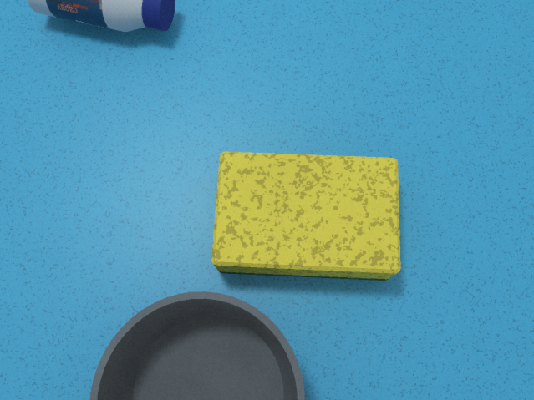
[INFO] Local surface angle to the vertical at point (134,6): 43 deg
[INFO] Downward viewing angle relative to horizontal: 73 deg
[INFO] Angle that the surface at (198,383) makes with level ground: 0 deg
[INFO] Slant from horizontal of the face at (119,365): 83 deg
